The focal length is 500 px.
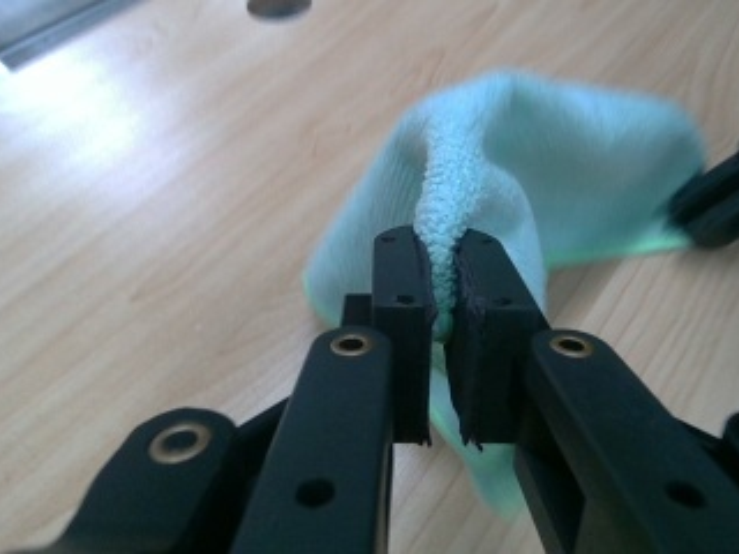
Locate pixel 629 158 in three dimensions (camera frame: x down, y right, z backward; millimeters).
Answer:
(-51, 111, -206)

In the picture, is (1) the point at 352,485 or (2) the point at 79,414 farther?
(2) the point at 79,414

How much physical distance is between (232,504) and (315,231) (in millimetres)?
210

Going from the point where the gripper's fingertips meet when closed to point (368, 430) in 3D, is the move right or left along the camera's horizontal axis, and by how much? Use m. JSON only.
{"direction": "left", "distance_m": 0.017}

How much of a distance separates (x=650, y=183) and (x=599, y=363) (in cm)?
19.5

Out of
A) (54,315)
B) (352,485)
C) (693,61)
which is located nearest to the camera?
(352,485)

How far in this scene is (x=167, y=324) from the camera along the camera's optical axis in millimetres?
241

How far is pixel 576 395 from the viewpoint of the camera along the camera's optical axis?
0.063 meters

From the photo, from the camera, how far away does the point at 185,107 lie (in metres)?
0.322

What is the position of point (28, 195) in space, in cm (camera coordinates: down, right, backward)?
(-4.6, -19.0, -28.8)

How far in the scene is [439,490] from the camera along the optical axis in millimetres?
195

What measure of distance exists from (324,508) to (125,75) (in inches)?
14.45

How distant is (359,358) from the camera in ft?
0.240

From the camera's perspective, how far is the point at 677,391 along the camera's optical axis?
210 millimetres

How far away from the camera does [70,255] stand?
10.42 inches

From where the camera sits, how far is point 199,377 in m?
0.226

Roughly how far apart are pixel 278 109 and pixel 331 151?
0.051m

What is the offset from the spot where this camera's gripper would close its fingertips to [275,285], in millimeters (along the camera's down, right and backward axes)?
(-2, -63, -137)

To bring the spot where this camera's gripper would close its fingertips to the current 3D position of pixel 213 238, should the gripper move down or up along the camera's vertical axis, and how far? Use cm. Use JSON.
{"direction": "up", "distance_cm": 2.6}

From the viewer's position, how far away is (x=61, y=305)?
0.817ft

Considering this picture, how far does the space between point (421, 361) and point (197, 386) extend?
0.169 m

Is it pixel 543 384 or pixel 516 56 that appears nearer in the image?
pixel 543 384

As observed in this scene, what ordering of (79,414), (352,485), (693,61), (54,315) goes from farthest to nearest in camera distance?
(693,61) → (54,315) → (79,414) → (352,485)

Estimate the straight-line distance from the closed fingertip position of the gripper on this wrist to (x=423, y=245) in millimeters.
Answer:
15

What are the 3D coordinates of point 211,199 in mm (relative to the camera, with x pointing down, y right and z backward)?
(-43, -87, -280)

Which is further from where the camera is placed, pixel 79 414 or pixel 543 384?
pixel 79 414

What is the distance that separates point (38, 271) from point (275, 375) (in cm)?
13.9
